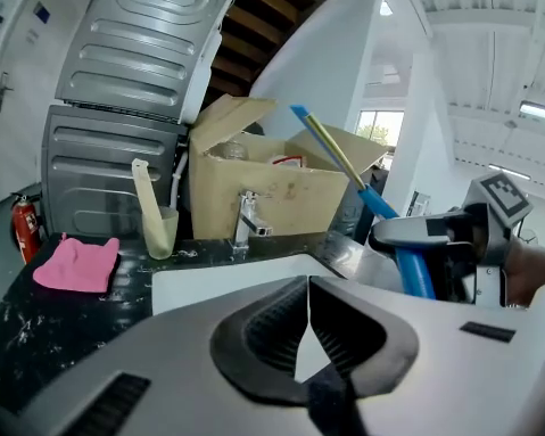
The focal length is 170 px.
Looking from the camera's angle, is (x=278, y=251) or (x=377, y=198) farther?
(x=278, y=251)

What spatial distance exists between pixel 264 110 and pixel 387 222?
15.70 inches

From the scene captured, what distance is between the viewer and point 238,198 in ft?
1.553

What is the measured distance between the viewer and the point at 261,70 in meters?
1.470

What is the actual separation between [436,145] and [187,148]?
6.894 m

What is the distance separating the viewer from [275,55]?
1.412 m

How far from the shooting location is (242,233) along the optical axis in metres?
0.466

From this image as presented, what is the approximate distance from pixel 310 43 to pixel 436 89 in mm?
1327

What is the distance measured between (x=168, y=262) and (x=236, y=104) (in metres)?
0.575

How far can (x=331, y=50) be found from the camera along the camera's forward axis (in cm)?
84.0

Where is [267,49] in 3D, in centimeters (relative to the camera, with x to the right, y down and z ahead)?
(-12.4, -169.6, 127.6)

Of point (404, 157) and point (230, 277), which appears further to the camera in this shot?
point (404, 157)

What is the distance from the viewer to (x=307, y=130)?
96.4 centimetres

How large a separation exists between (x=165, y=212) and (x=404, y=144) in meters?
1.758

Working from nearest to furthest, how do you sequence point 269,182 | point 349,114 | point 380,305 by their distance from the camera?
point 380,305 → point 269,182 → point 349,114

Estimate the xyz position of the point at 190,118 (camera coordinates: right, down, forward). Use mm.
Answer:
(-330, -368, 582)

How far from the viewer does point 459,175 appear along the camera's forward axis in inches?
133.71

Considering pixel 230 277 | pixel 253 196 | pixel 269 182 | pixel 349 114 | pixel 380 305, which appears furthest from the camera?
pixel 349 114

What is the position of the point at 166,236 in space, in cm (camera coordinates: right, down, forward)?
(-23.0, 4.3, 35.8)

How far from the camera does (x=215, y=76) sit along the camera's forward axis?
5.166ft

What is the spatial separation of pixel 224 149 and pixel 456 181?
665.1 cm

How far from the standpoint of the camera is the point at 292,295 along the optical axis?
0.090 m
